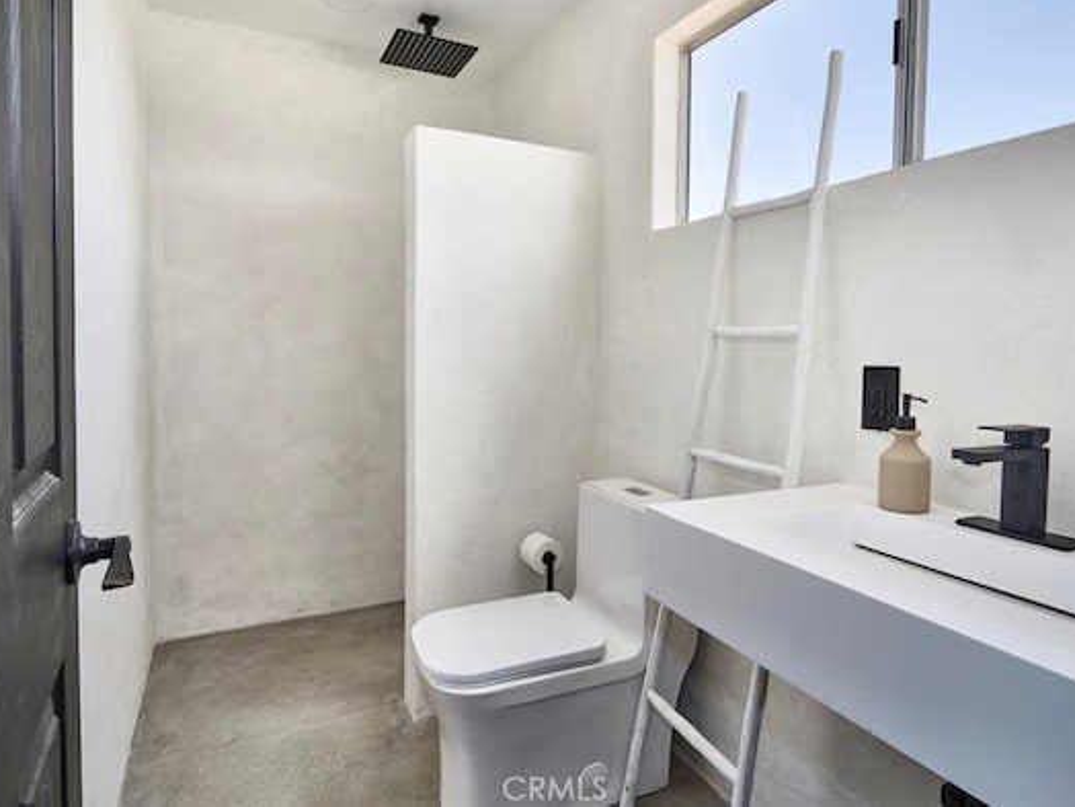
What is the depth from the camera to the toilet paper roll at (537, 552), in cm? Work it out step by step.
Edges: (519, 553), (563, 553)
Physical size across the view ≈ 14.5 cm
Apparent size = 563 - 519 = 44 px
Focal length ≈ 650 px
Distance = focal length * physical size / apparent size = 650 * 14.5 / 44 = 214.2 cm
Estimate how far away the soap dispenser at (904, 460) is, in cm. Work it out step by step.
Edges: (905, 392), (905, 514)
Physical size across the view ≈ 22.1 cm
Apparent size = 514 - 392 = 122 px
Distance = focal length * physical size / apparent size = 650 * 22.1 / 122 = 117.7 cm
